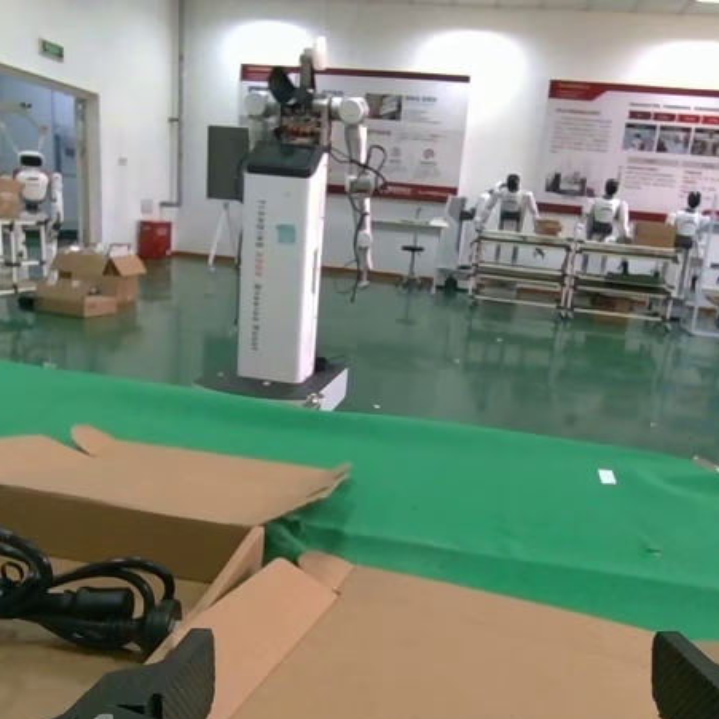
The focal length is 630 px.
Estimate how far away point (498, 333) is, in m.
5.10
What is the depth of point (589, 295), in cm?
599.6
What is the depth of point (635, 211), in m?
6.22
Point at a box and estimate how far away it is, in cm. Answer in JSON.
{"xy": [649, 235], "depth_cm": 579.4}
